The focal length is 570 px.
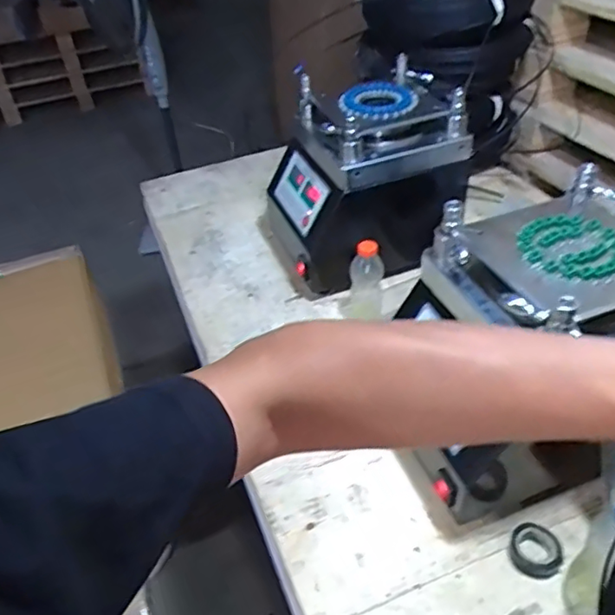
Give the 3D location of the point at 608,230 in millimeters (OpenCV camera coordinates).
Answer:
(311, -79, 593)

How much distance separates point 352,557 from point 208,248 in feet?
2.23

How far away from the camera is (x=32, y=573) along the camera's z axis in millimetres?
215

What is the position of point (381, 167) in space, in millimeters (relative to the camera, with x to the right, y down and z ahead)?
(111, -210, 859)

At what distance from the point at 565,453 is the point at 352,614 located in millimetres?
318

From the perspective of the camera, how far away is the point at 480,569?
615 mm

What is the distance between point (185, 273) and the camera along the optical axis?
111.7 centimetres

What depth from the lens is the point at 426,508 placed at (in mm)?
663

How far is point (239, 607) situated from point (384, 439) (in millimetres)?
1215

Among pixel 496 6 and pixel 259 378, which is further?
pixel 496 6

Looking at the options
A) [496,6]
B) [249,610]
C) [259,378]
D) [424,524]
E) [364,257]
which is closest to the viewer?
[259,378]

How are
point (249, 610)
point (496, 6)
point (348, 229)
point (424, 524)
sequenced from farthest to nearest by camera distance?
point (249, 610) → point (496, 6) → point (348, 229) → point (424, 524)

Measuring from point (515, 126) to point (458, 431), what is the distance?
3.681ft

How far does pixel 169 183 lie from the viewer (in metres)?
1.32

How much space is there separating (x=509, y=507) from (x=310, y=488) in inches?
9.21

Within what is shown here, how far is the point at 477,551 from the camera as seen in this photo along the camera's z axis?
62.9 centimetres

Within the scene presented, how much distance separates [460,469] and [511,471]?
0.14m

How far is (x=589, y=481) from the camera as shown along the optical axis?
67.7 centimetres

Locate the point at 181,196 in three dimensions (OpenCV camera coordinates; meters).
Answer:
(-0.278, -0.246, 1.266)

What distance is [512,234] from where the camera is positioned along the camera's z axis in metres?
0.60

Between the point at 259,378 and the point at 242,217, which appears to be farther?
the point at 242,217

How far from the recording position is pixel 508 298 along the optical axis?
0.54 meters

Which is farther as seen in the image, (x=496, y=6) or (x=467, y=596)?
(x=496, y=6)
